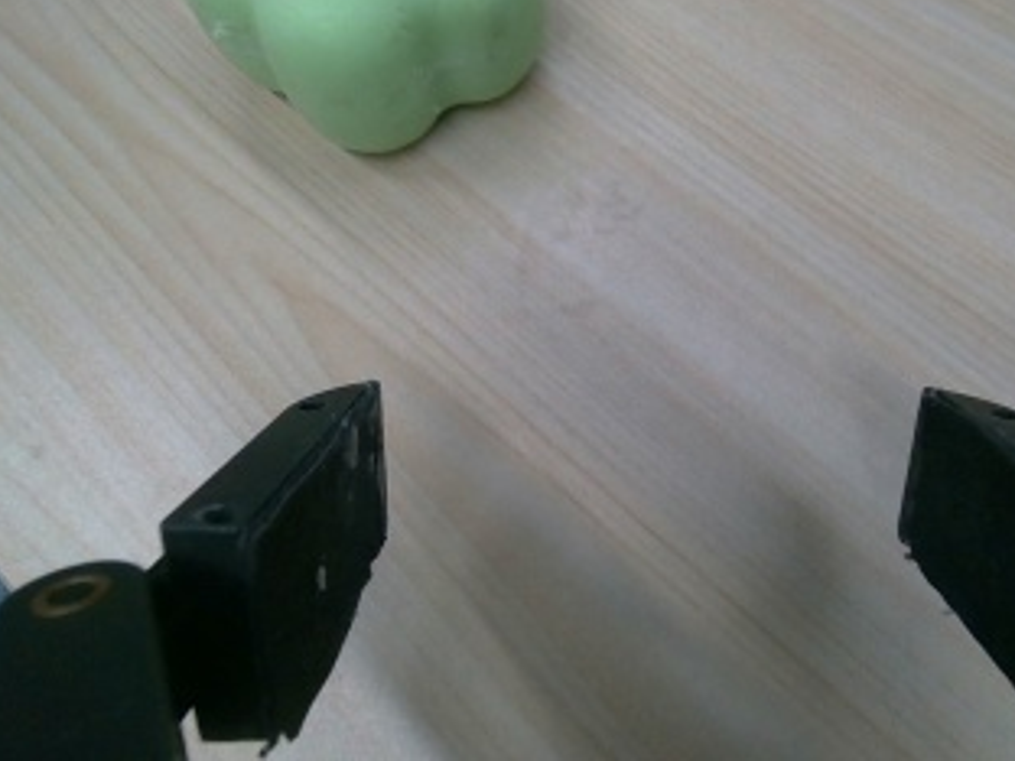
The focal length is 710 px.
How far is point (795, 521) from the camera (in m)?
0.121
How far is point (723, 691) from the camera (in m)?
0.113
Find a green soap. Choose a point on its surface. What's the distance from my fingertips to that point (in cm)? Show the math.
Where the fingertips would meet: at (630, 411), depth ~ 11.2 cm
Green soap: at (382, 53), depth ~ 11.7 cm
Forward = object depth - fingertip depth = 11.7 - 11.2 = 0.5 cm
Right of the fingertips ~ -4.1 cm
Down from the fingertips ~ -5.9 cm
Straight-line distance = sqrt(forward**2 + right**2 + down**2) = sqrt(0.5**2 + (-4.1)**2 + (-5.9)**2) = 7.2 cm
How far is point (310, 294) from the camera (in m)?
0.136
